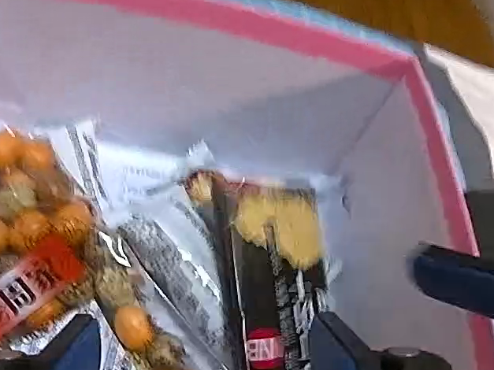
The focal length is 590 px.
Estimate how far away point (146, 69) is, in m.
0.27
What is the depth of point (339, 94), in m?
0.28
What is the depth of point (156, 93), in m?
0.29
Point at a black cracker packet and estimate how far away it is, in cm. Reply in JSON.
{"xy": [268, 238], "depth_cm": 25.3}
